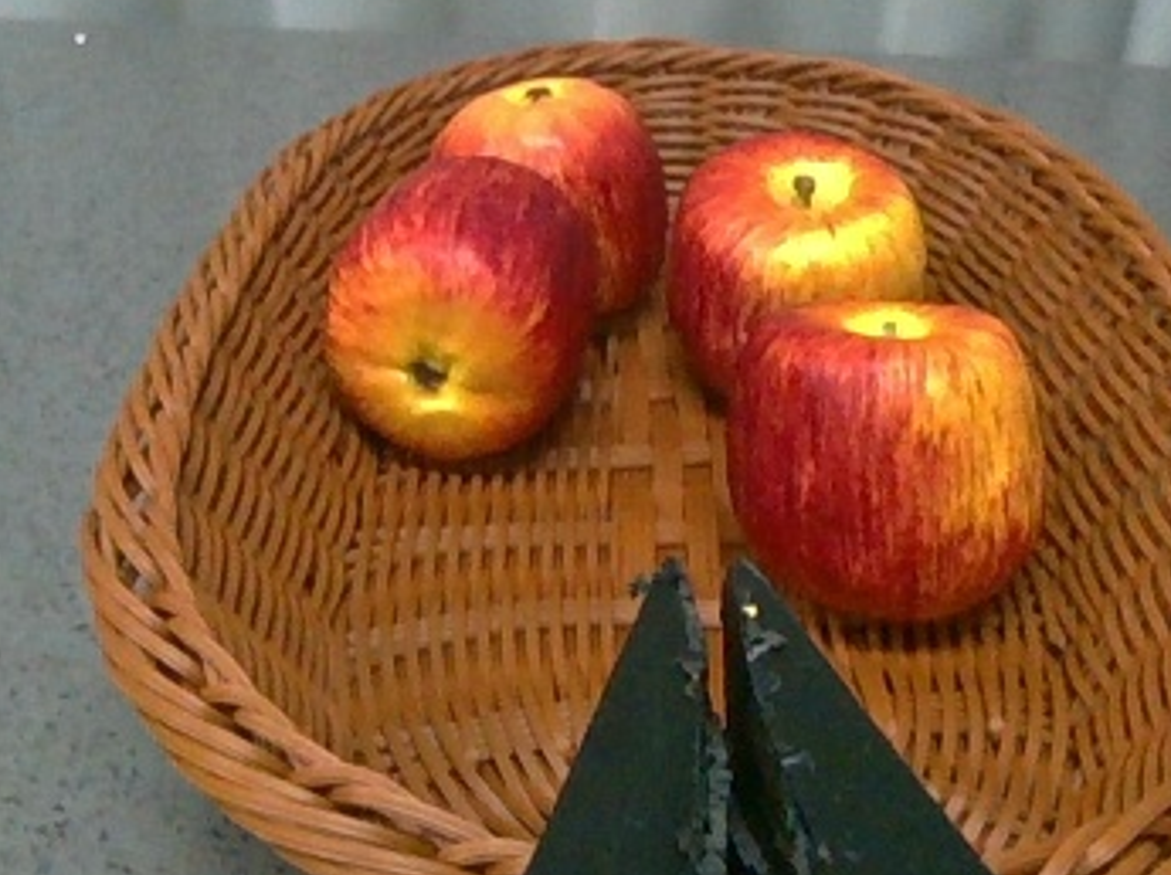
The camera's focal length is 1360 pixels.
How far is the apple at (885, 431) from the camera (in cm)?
28.5
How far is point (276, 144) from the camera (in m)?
0.549
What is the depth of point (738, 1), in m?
0.689
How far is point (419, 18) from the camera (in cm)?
69.6
